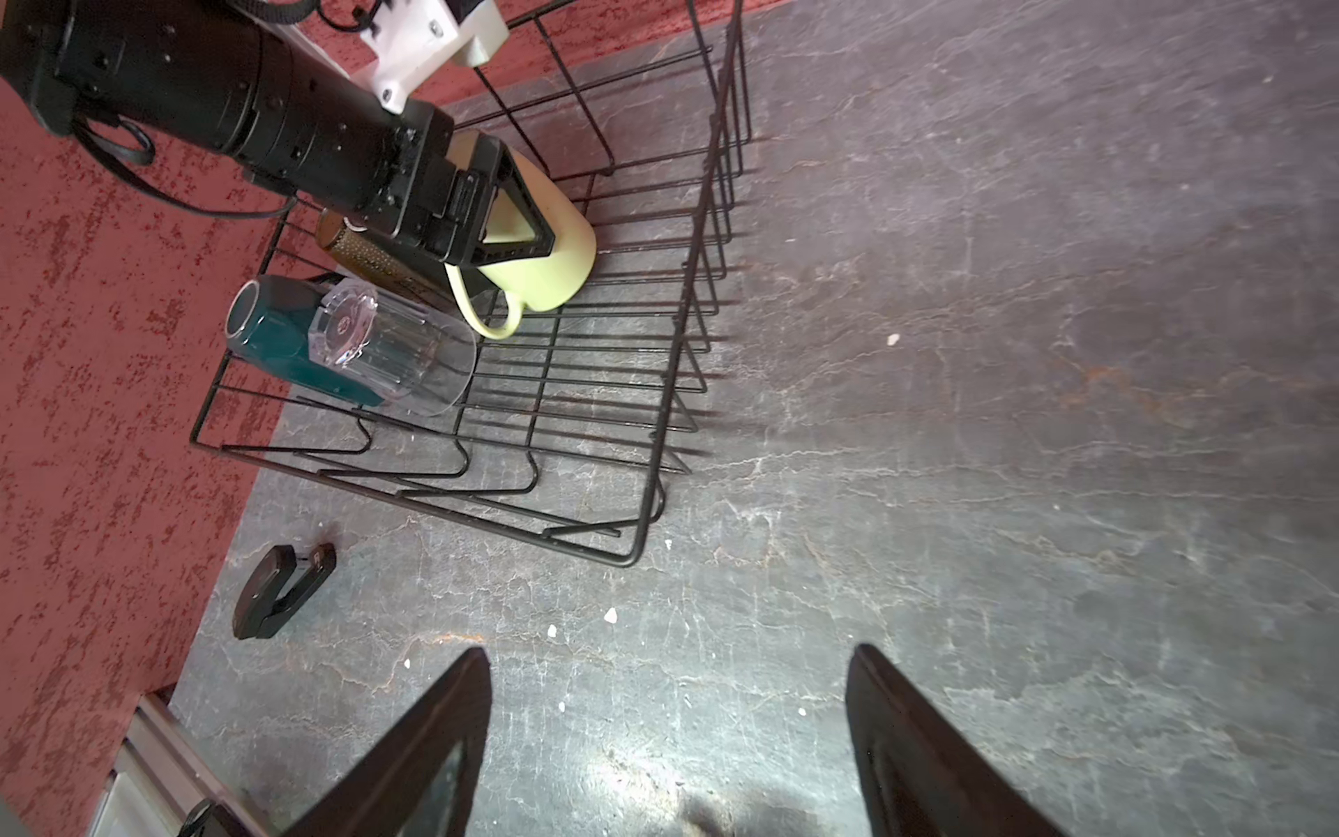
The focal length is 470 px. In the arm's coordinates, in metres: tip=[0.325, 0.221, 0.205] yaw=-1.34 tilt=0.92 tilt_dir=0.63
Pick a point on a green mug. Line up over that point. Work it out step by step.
Green mug: pixel (556, 268)
Going straight down, the gripper lands at: (825, 630)
Offset right in the image: about -0.156 m
Offset up in the image: about 0.229 m
Image right, in the arm's axes = (cos(yaw), sin(yaw)) = (cos(-1.34), sin(-1.34)) = (0.229, -0.973)
Image up, in the arm's axes = (-sin(yaw), cos(yaw)) = (0.973, 0.229)
Move = offset right * image right + offset up * image up = -0.156 * (0.229, -0.973) + 0.229 * (0.973, 0.229) = (0.187, 0.204) m
Target = tip + move = (0.325, 0.221) + (0.187, 0.204) = (0.512, 0.425) m
Distance to move = sqrt(0.187^2 + 0.204^2) = 0.277 m
Lined up already (within 0.02 m)? 0.277 >= 0.02, so no
